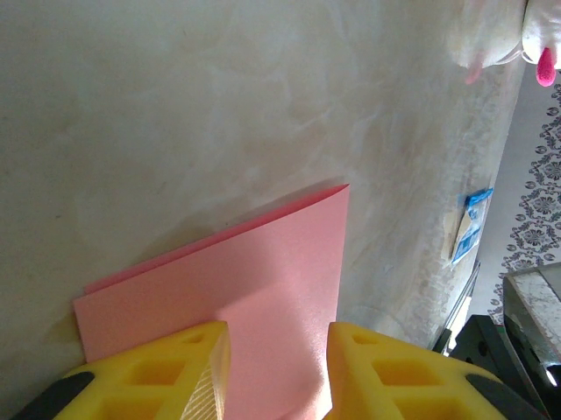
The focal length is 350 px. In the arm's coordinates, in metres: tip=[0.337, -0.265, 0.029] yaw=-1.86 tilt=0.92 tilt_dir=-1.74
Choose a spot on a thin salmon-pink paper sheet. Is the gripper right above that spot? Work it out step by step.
Thin salmon-pink paper sheet: pixel (264, 276)
Where the gripper would land: (237, 316)
Error right in the picture ≈ 0.012 m
Error up in the picture ≈ 0.009 m
Picture right, in the arm's axes = (cos(yaw), sin(yaw)) = (cos(-1.86), sin(-1.86)) = (-0.285, -0.958)
Picture up, in the arm's axes = (-sin(yaw), cos(yaw)) = (0.958, -0.285)
Move = error right * picture right + error up * picture up = 0.012 * (-0.285, -0.958) + 0.009 * (0.958, -0.285) = (0.005, -0.014) m
Goal = tip + move = (0.337, -0.265) + (0.005, -0.014) = (0.342, -0.279) m
Length of the move = sqrt(0.005^2 + (-0.014)^2) = 0.015 m
Lined up (within 0.02 m)? 0.015 < 0.02, so yes
